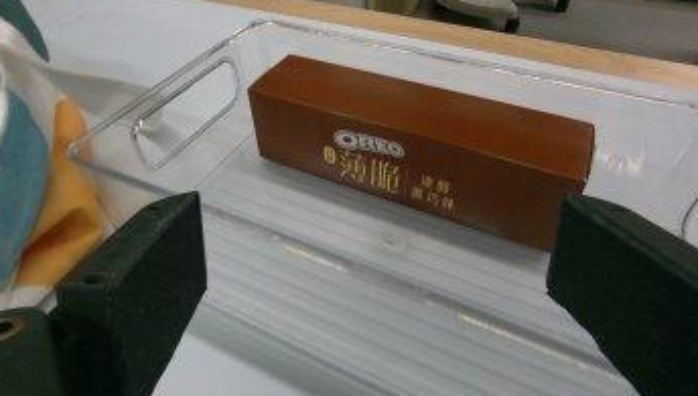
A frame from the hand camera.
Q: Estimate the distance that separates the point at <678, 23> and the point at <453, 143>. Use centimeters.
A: around 208.3 cm
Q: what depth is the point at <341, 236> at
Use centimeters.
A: around 24.9 cm
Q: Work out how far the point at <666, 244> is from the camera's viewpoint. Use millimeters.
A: around 76 mm
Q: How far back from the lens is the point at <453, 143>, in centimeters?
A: around 21.5 cm
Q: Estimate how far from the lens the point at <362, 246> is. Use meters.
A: around 0.243 m
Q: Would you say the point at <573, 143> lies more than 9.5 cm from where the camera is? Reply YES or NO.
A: YES
